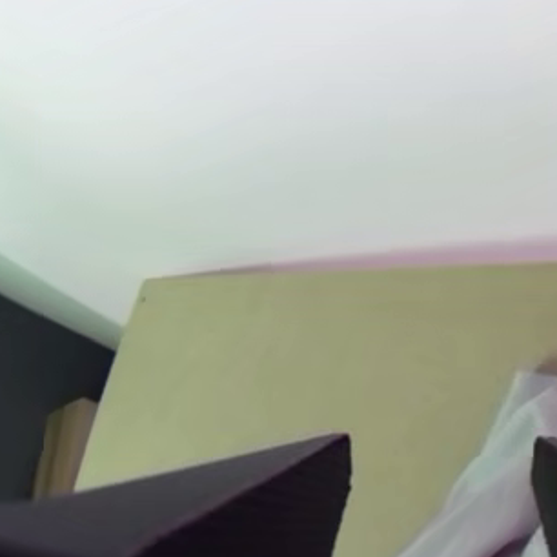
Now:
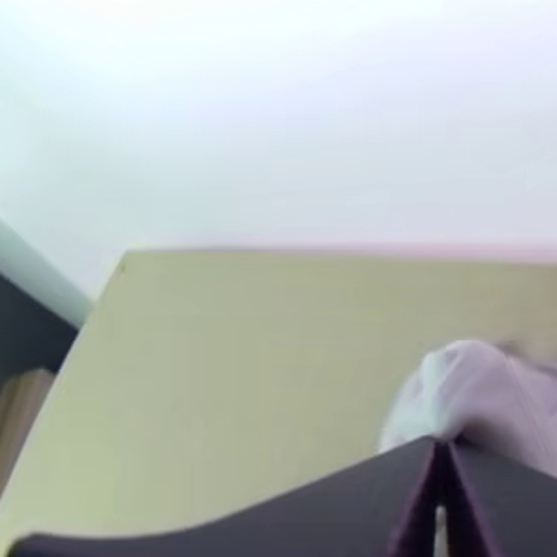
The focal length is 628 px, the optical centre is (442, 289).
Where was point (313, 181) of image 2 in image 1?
[322, 197]
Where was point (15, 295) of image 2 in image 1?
[44, 324]
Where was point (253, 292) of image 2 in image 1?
[278, 314]
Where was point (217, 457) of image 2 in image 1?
hidden
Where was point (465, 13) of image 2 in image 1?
[458, 13]
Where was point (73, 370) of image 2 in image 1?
[110, 409]
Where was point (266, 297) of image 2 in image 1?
[292, 319]
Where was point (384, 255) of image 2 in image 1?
[409, 264]
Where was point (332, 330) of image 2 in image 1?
[365, 351]
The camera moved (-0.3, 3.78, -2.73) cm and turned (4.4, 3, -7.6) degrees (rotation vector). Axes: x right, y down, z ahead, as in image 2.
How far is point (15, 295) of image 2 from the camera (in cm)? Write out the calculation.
In image 1: (44, 324)
Lens distortion: too large to triangulate
Depth ≈ 133.8 cm
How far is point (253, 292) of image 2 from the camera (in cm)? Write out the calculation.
In image 1: (278, 314)
Lens distortion: too large to triangulate
Depth ≈ 53.2 cm
